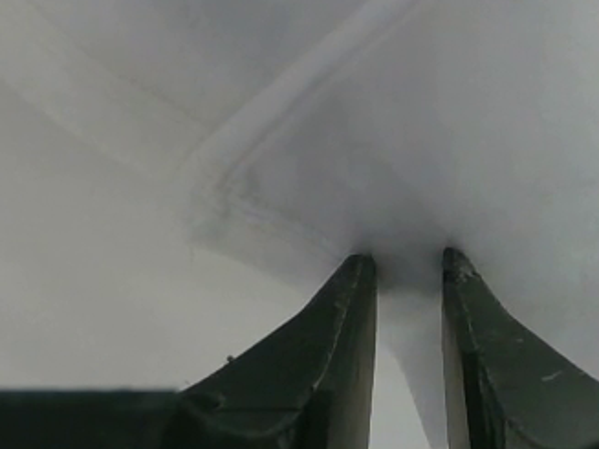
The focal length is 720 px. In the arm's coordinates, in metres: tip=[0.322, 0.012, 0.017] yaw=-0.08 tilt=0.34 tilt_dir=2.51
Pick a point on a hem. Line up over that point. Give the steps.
Hem: pixel (407, 262)
Going straight down, the gripper lands at: (408, 265)
Offset right in the picture ≈ -0.001 m
Offset up in the picture ≈ 0.000 m
Picture right, in the arm's axes = (cos(yaw), sin(yaw)) = (cos(-0.08), sin(-0.08)) = (0.997, -0.080)
Picture up, in the arm's axes = (-sin(yaw), cos(yaw)) = (0.080, 0.997)
Move = offset right × picture right + offset up × picture up = -0.001 × (0.997, -0.080) + 0.000 × (0.080, 0.997) = (-0.001, 0.000) m
Goal = tip + move = (0.322, 0.012) + (-0.001, 0.000) = (0.321, 0.012) m
Distance to move = √((-0.001)² + 0.000²) = 0.001 m
Lined up before the move (within 0.02 m)? 0.001 < 0.02, so yes
